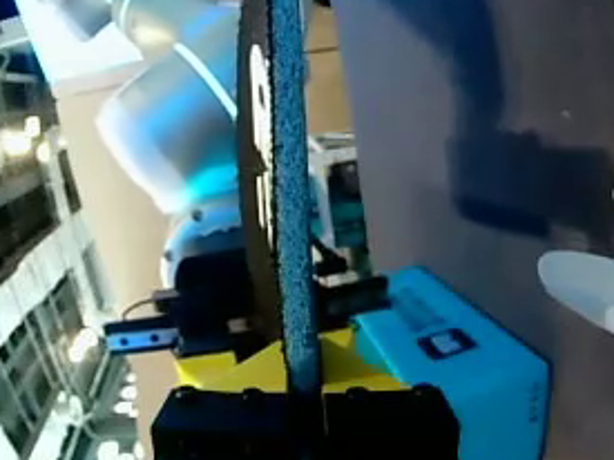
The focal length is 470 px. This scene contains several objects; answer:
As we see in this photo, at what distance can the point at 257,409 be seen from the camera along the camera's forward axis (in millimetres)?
86

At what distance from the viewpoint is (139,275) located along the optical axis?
259.0 centimetres

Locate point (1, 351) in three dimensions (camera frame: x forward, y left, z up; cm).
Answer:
(486.1, 375.1, -165.3)

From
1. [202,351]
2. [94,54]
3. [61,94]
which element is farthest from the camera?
[61,94]

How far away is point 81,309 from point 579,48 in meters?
7.65

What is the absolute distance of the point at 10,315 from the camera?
16.776 ft

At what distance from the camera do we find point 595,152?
306 millimetres

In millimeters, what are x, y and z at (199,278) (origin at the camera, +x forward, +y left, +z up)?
(219, 50, -23)

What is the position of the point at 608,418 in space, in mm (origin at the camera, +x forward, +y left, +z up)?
(329, -259, -176)

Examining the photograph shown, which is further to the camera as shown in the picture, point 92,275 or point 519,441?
point 92,275

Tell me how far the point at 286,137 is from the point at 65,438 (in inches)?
289.35

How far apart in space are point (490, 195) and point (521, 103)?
0.12 metres

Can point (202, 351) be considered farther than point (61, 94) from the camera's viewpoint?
No

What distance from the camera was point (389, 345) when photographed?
1.751 feet

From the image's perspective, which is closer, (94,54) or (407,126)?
(407,126)

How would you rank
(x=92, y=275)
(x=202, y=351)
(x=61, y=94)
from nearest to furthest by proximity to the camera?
1. (x=202, y=351)
2. (x=61, y=94)
3. (x=92, y=275)

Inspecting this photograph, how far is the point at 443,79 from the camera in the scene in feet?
1.74

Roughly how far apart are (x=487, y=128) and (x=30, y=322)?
662.7 centimetres

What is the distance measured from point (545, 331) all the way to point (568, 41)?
0.28 m

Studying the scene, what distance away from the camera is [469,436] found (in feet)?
1.36

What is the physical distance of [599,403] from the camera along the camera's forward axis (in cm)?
34.2

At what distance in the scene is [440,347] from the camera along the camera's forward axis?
501mm

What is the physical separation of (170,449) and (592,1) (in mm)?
349
